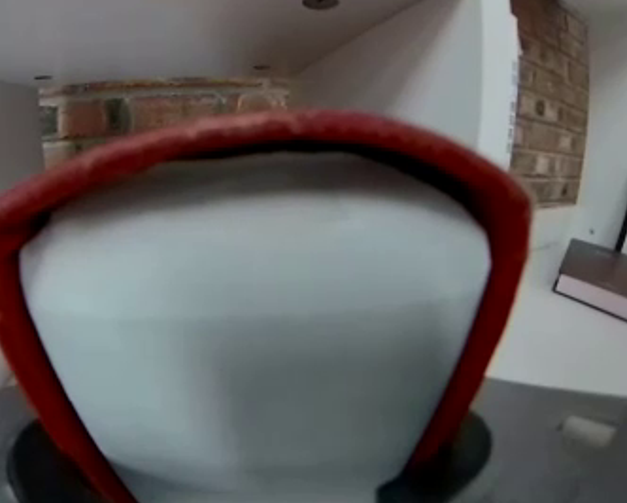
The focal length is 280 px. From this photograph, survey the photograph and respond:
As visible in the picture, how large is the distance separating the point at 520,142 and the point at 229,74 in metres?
0.588

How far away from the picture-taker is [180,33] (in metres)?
0.112

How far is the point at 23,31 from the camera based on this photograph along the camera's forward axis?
6.4 cm

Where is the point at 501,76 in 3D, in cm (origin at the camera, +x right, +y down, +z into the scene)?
(6.2, -5.2, 7.4)

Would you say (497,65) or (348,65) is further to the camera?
(348,65)

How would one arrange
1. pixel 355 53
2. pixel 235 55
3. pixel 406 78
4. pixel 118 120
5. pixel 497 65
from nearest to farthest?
1. pixel 497 65
2. pixel 406 78
3. pixel 355 53
4. pixel 235 55
5. pixel 118 120

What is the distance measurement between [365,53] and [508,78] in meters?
0.078

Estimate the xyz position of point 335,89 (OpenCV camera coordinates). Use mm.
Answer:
(17, -102, 165)

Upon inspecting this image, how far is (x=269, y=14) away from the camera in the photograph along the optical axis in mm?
101

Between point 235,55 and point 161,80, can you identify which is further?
point 161,80

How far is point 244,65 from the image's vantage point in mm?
195

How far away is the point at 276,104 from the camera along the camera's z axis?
33.1 cm

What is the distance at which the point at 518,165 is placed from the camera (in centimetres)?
53.8

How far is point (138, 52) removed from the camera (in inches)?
5.21

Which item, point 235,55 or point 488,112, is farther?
point 235,55

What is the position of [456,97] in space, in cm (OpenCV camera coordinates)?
(4.9, -4.9, 8.4)

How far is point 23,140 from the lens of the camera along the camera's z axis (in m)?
0.162

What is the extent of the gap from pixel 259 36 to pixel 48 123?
33.5 cm

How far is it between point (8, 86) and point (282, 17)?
23.9cm

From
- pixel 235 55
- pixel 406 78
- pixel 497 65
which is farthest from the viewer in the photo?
pixel 235 55

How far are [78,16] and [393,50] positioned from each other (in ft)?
0.458

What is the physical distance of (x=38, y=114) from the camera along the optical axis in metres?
0.178

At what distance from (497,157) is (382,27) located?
3.17 inches
